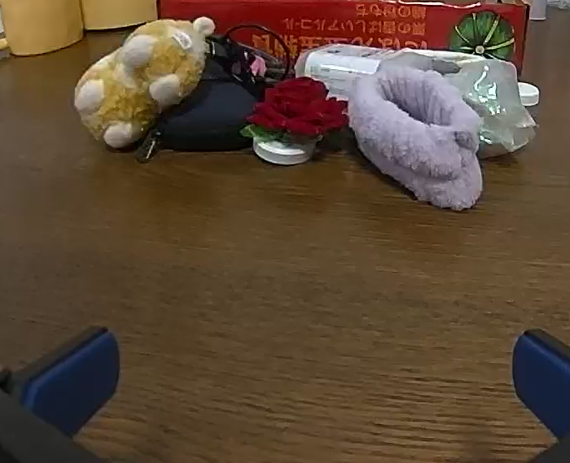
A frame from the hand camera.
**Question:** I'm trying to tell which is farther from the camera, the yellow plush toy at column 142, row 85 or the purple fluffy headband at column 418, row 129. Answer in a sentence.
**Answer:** Comparing the purple fluffy headband at column 418, row 129 and the yellow plush toy at column 142, row 85, the more distant object is the yellow plush toy.

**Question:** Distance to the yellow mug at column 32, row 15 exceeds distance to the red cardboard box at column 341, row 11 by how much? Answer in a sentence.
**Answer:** Seen from the camera, the yellow mug at column 32, row 15 lies further off than the red cardboard box at column 341, row 11 by about 10.5 centimeters.

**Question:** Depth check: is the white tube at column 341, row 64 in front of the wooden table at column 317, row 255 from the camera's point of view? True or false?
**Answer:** False

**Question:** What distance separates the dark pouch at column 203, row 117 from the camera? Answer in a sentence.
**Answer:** From the viewpoint of this photo, the dark pouch at column 203, row 117 is 38.3 centimeters away.

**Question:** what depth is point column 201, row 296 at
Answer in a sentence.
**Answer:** Point column 201, row 296 has a depth from the camera of 27.6 centimeters.

